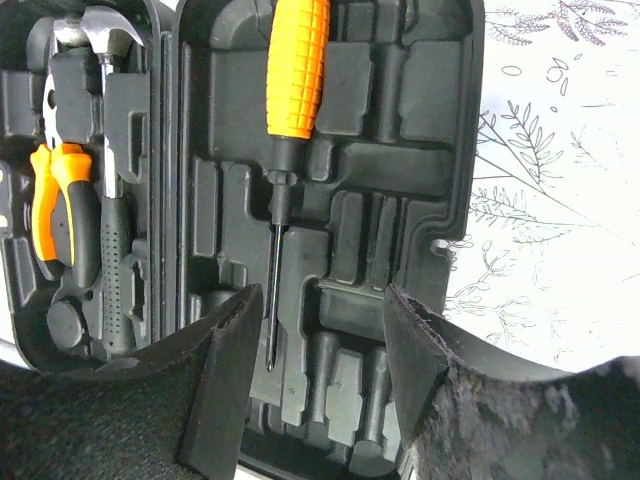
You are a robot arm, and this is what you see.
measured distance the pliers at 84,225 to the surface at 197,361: 8.4 inches
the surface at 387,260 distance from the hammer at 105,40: 7.7 inches
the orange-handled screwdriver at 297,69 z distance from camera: 6.6 inches
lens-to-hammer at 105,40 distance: 8.5 inches
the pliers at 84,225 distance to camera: 9.7 inches
